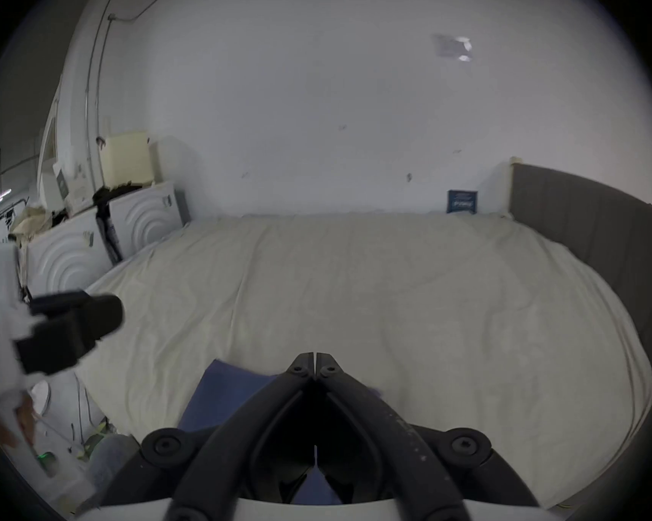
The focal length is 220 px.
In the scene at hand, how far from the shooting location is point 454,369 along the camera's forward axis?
258 millimetres

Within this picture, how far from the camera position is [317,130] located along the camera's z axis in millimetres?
1030

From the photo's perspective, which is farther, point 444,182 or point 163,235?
point 163,235

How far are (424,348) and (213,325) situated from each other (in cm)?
39.3

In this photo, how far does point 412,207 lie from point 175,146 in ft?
5.687

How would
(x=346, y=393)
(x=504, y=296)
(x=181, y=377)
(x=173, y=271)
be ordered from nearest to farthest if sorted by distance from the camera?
(x=346, y=393) → (x=181, y=377) → (x=504, y=296) → (x=173, y=271)

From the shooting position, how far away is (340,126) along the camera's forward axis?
0.996 m

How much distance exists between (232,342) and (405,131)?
1149 mm

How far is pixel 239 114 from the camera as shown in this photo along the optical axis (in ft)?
3.482

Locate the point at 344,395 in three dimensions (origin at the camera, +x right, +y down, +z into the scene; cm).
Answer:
(0.7, 5.0, 7.0)

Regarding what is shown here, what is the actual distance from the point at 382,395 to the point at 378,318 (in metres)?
0.152

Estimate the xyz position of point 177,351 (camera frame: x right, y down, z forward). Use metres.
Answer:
(-0.277, 0.172, 0.319)

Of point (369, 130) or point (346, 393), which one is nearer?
point (346, 393)

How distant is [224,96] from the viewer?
3.329 feet

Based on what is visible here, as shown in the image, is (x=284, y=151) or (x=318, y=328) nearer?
(x=318, y=328)

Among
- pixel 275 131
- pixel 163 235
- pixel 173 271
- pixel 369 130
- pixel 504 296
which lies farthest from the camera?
pixel 163 235

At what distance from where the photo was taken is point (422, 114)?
2.840 feet

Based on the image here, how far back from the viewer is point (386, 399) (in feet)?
0.786

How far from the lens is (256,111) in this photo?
1038 mm

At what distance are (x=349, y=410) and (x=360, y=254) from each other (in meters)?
0.564

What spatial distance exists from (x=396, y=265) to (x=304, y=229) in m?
0.440

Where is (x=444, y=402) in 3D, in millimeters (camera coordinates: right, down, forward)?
(158, 187, 218)

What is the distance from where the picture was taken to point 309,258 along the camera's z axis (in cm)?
61.1
